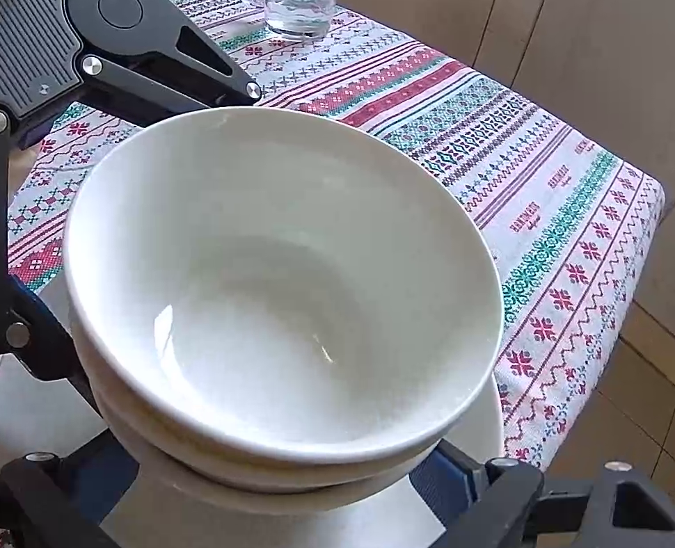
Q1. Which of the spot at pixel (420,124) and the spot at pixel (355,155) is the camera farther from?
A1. The spot at pixel (420,124).

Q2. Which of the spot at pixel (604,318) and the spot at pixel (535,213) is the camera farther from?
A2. The spot at pixel (535,213).

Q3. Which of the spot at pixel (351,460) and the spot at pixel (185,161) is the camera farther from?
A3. The spot at pixel (185,161).

